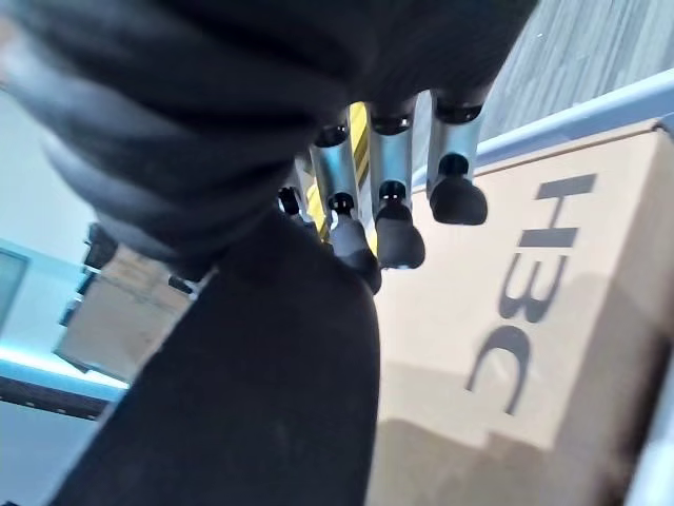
**depth of the spot at 343,116**
Approx. 106 mm

**Any idea how far the spot at 252,245 is from the spot at 417,357?**
Approx. 244 mm

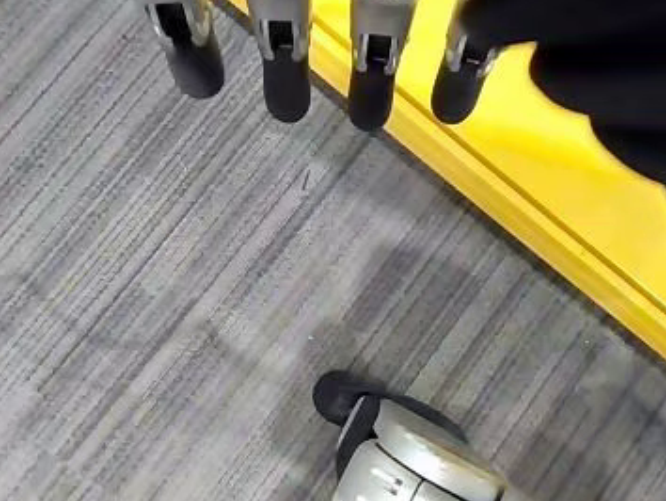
**depth of the spot at 106,129**
Approx. 688 mm

**Any idea how far the spot at 552,275 is from the spot at 142,140?**
Approx. 494 mm

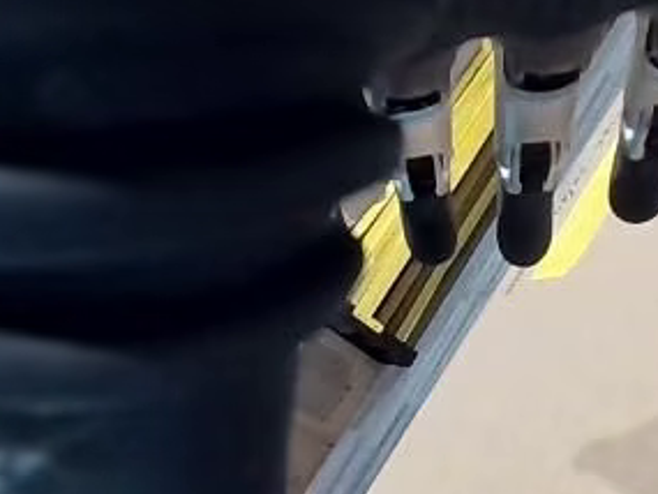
**depth of the spot at 28,382**
Approx. 58 mm

**Any idea how far the spot at 75,118 is from the spot at 571,91?**
Approx. 107 mm

